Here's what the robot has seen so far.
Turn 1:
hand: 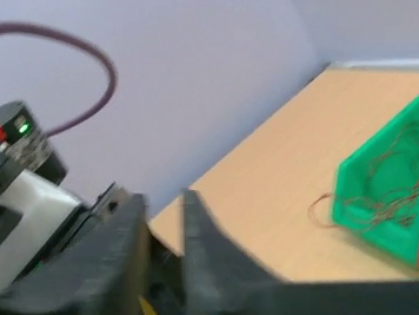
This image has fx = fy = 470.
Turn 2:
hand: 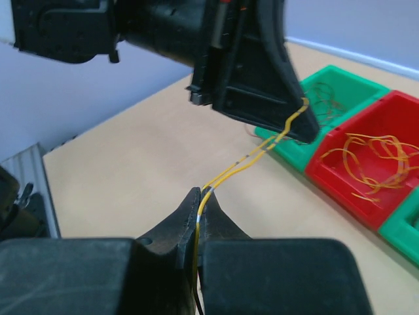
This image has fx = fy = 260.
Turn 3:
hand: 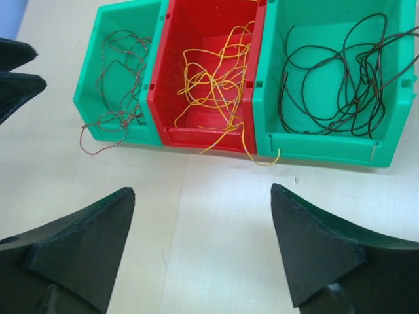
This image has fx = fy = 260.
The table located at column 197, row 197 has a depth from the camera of 32.6 cm.
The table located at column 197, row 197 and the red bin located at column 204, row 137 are 8.0 cm apart.
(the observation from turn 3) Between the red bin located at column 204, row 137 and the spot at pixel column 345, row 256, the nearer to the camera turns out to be the spot at pixel column 345, row 256.
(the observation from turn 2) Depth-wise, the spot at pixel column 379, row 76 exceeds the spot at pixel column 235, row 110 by 31.9 cm.
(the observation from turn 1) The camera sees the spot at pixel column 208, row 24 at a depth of 85.2 cm.
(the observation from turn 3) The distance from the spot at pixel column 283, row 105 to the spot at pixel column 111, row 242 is 25.2 cm.
